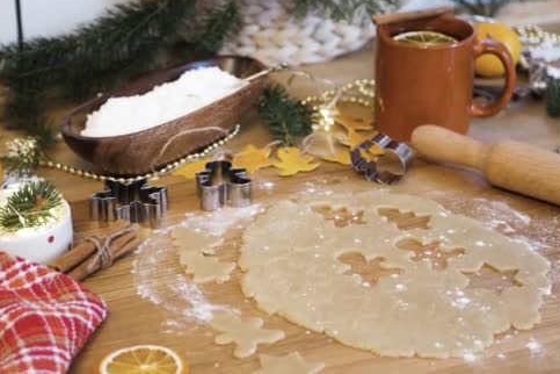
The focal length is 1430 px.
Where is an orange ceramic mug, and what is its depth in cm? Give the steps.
Position in the image: (433, 77)
Edge pixels: (376, 92), (510, 57)
Apparent size = sqrt((510 - 376)^2 + (92 - 57)^2) = 138 px
True size ≈ 12.6 cm
Distance = focal length * true size / apparent size = 1430 * 12.6 / 138 = 130.6 cm
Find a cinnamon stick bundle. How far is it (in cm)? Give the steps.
Position in the image: (96, 250)
Edge pixels: (55, 270), (137, 229)
Apparent size = sqrt((137 - 55)^2 + (270 - 229)^2) = 92 px
True size ≈ 7.2 cm
Distance = focal length * true size / apparent size = 1430 * 7.2 / 92 = 111.9 cm
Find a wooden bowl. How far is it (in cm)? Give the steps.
Position in the image: (157, 137)
Edge pixels: (78, 153), (261, 84)
Apparent size = sqrt((261 - 78)^2 + (153 - 84)^2) = 196 px
True size ≈ 17.2 cm
Distance = focal length * true size / apparent size = 1430 * 17.2 / 196 = 125.5 cm
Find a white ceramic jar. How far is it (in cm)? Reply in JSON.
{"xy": [28, 238], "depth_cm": 110.1}
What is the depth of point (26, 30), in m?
1.431
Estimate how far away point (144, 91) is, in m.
1.333
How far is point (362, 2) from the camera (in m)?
1.428
